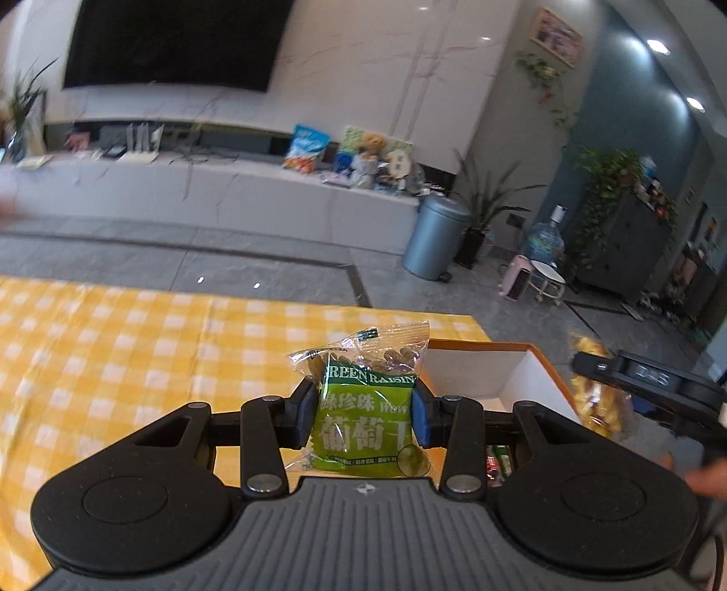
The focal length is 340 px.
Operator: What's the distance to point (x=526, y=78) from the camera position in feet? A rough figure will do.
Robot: Depth: 5ft.
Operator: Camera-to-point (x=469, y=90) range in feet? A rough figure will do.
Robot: Roughly 5ft from the viewpoint.
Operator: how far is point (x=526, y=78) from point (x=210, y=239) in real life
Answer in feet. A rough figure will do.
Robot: approx 7ft
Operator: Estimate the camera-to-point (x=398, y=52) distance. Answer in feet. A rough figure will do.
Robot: Point (x=398, y=52) sits about 5ft away.
